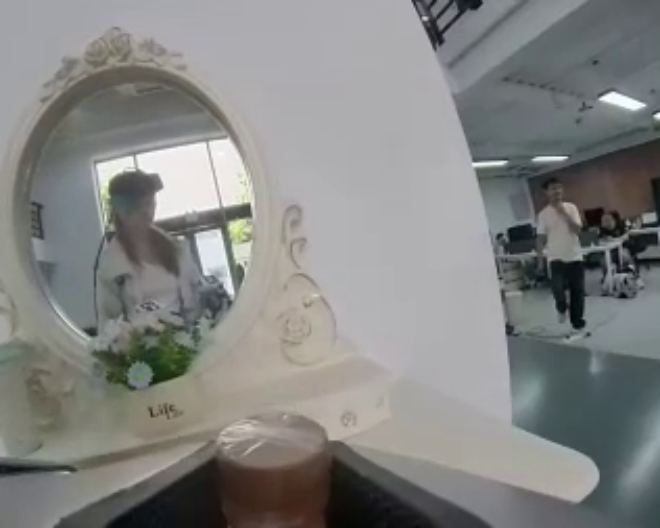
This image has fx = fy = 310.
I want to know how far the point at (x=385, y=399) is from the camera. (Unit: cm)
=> 51.2
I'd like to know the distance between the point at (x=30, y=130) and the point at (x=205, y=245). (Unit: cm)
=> 42.4
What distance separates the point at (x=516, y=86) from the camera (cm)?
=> 282.9
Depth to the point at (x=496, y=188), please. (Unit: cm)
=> 507.2
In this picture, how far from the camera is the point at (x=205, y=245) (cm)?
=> 55.9
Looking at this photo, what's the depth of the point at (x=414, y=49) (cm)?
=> 79.3
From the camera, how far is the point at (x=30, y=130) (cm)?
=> 42.4
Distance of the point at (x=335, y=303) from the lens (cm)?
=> 61.2
